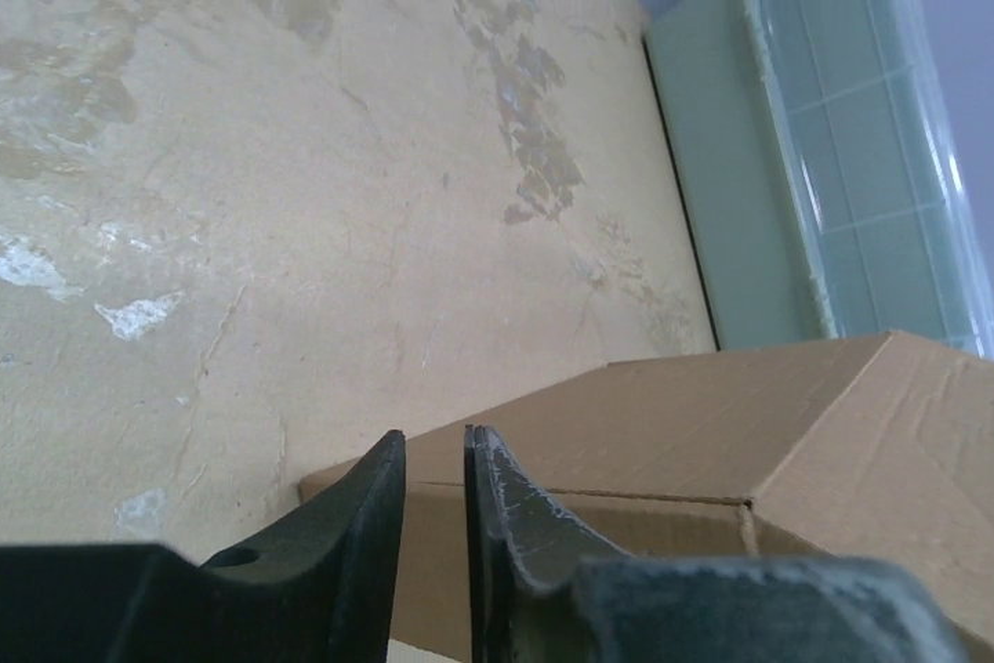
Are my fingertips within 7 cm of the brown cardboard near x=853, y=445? no
